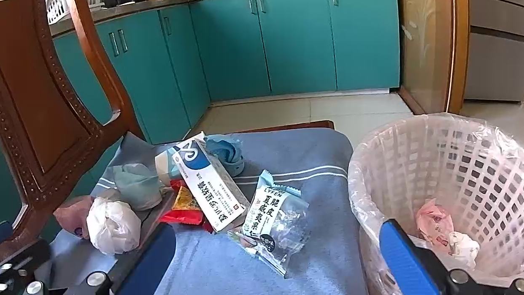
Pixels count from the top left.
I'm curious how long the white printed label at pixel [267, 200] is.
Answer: 5 cm
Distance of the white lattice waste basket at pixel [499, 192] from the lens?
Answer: 28 cm
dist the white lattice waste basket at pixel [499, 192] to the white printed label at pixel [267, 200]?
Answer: 35 cm
